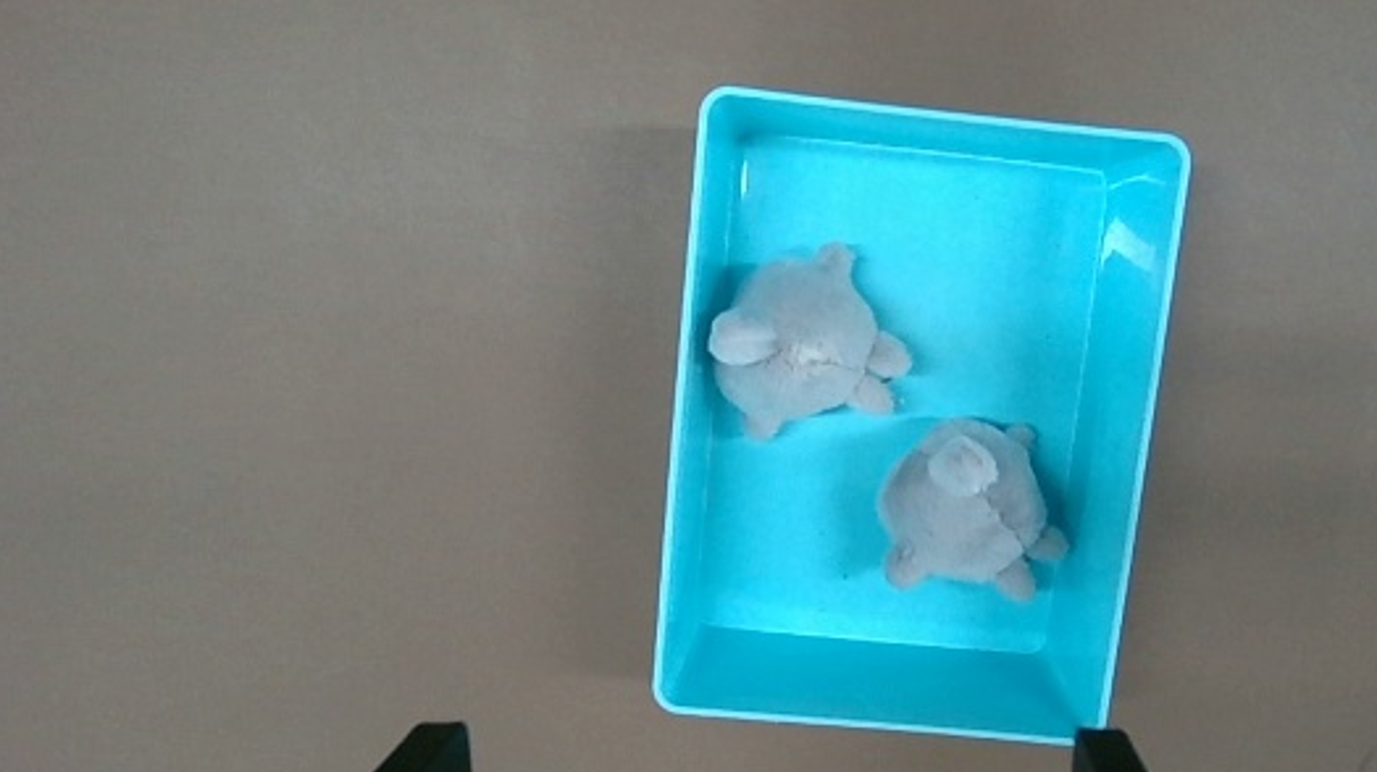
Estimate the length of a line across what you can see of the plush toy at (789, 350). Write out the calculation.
Physical size ≈ 9.2 cm
Edge pixels: (717, 373), (877, 323)
Size in pixels = √((877 − 717)² + (373 − 323)²) = 168 px
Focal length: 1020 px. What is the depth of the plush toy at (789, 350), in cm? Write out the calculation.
Depth = focal length × physical size / size in pixels = 1020 × 9.2 / 168 = 55.9 cm
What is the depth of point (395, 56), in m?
0.578
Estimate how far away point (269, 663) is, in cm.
62.9
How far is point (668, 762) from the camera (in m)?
0.647
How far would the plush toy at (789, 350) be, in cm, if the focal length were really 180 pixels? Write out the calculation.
Depth = focal length × physical size / size in pixels = 180 × 9.2 / 168 = 9.9 cm
